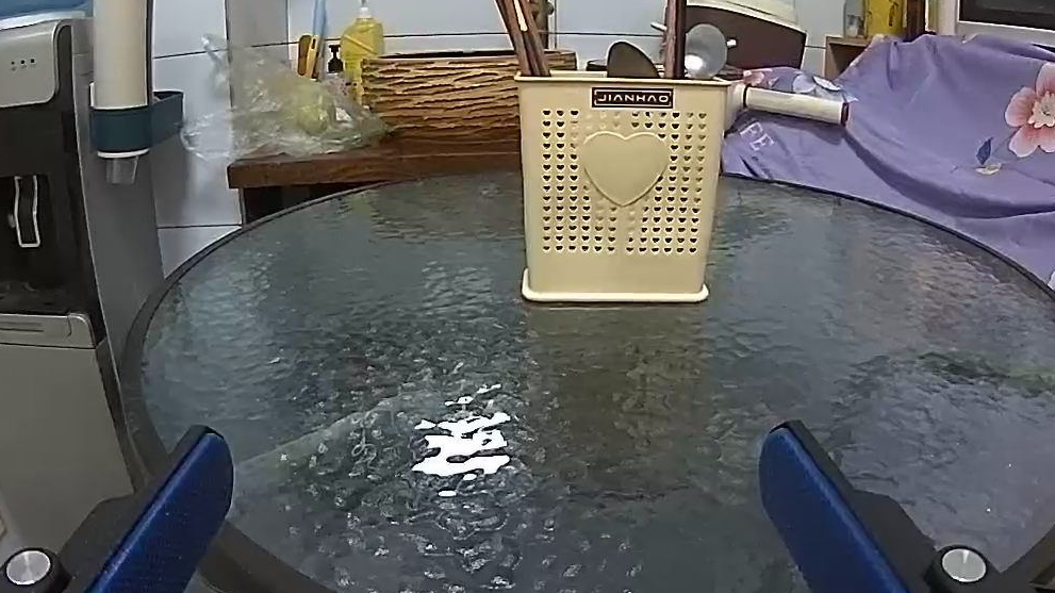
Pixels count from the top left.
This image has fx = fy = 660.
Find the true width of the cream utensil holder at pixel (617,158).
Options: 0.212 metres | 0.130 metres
0.130 metres
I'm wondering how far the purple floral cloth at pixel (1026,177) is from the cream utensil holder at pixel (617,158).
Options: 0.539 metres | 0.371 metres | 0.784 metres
0.784 metres
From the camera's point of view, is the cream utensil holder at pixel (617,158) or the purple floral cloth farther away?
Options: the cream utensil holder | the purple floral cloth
the purple floral cloth
